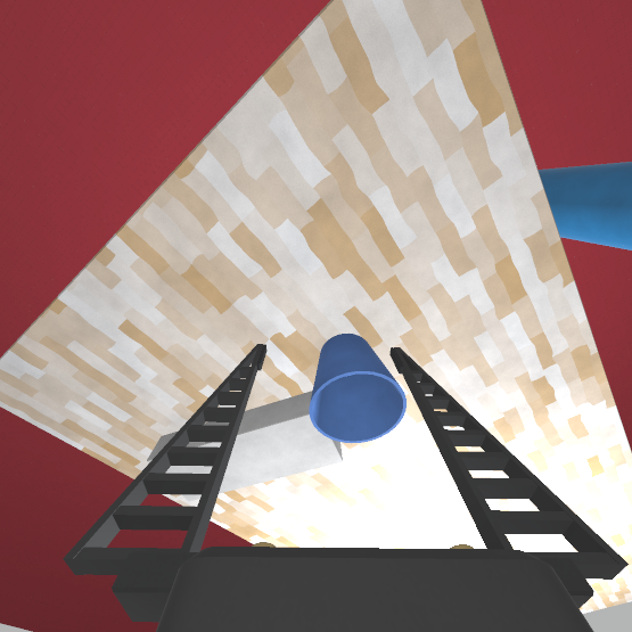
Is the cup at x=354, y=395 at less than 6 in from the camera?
no
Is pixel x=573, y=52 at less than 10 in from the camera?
no
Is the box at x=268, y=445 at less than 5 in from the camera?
no
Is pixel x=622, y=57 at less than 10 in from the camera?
no
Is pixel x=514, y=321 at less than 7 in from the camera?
no
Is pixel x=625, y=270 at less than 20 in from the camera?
no
